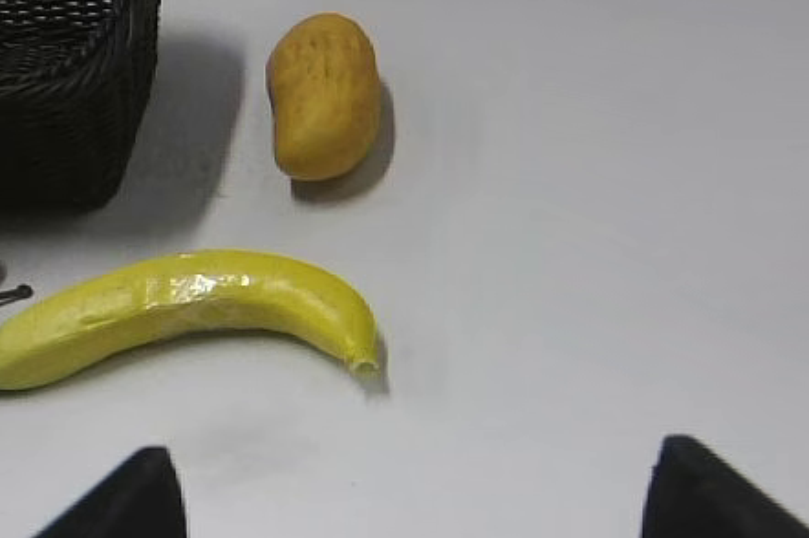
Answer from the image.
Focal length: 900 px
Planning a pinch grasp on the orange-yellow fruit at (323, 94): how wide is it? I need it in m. 0.055 m
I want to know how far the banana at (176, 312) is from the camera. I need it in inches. 14.7 in
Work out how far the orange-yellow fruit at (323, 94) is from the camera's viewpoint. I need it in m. 0.427 m
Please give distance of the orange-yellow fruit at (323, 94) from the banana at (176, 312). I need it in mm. 130 mm
